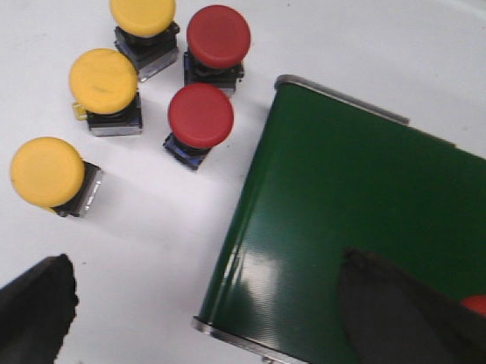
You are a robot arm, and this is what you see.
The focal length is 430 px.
**Compared to 0.016 m, is the yellow button @ x=103, y=75 wider? Yes or no?**
Yes.

**If you stretched a string from the yellow button @ x=103, y=75 straight to the red button @ x=218, y=33, how long would it be in meters? Round it. Digits only.**
0.07

**Quick one: depth of the yellow button @ x=103, y=75 in meters? Round it. Digits only.**
0.24

